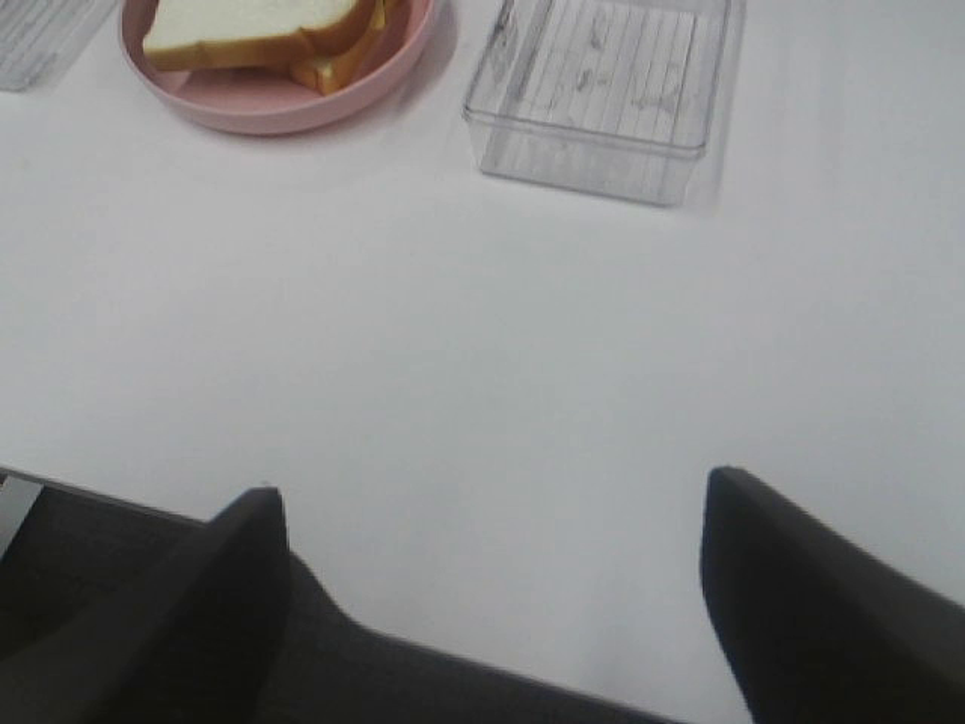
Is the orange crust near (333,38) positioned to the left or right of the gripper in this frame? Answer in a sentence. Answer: The side of the gripper that the orange crust near (333,38) is on is the left.
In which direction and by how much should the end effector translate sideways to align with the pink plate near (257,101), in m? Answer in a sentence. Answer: The sideways correction needed to align the end effector with the pink plate is 0.134 m to the left.
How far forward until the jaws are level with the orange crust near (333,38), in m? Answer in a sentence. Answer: The forward offset of the orange crust near (333,38) from the gripper's fingertips along the gripper's axis is 0.378 m.
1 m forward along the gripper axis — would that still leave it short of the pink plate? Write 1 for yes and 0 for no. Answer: 0
